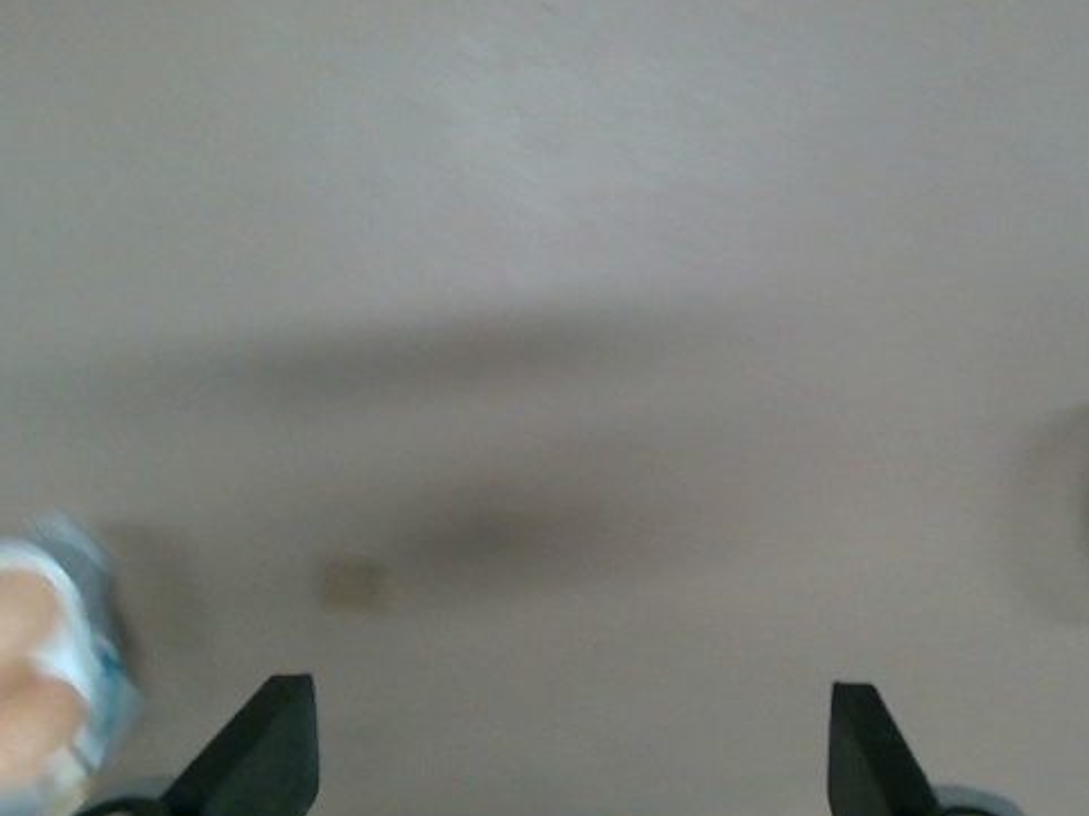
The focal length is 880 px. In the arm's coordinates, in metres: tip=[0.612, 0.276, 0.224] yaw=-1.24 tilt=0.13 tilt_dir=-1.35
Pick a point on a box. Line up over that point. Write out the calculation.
Box: at (1, 683)
Going straight down, the gripper lands at: (541, 448)
Offset right in the image ≈ -0.215 m
Offset up in the image ≈ -0.078 m
Image right, in the arm's axes = (cos(yaw), sin(yaw)) = (cos(-1.24), sin(-1.24)) = (0.325, -0.946)
Image up, in the arm's axes = (-sin(yaw), cos(yaw)) = (0.946, 0.325)
Move = offset right * image right + offset up * image up = -0.215 * (0.325, -0.946) + (-0.078) * (0.946, 0.325) = (-0.144, 0.178) m
New position = tip + move = (0.612, 0.276) + (-0.144, 0.178) = (0.468, 0.454) m
Distance to move = sqrt((-0.144)^2 + 0.178^2) = 0.229 m
Lined up before the move (within 0.02 m)? 0.229 >= 0.02, so no
